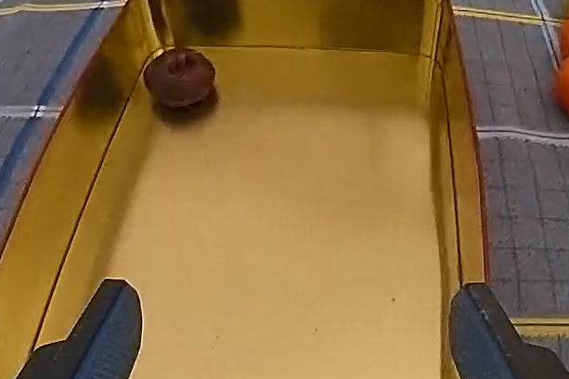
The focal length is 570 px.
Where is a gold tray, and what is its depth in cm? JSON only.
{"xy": [297, 233], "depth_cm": 25.2}
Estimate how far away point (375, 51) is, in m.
0.330
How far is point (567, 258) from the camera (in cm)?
23.1
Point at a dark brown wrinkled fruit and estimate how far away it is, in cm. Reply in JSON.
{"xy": [178, 78], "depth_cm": 29.5}
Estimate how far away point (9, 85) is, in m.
0.332
